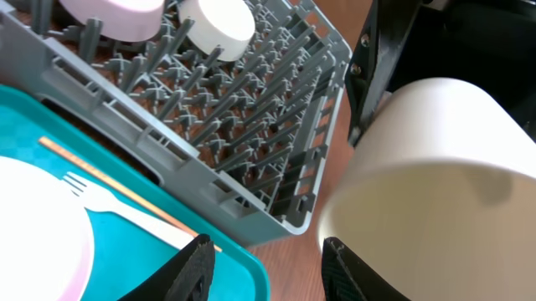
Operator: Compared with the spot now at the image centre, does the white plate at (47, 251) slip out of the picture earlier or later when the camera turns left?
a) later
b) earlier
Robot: a) later
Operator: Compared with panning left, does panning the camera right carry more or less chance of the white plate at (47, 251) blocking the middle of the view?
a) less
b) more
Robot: a) less
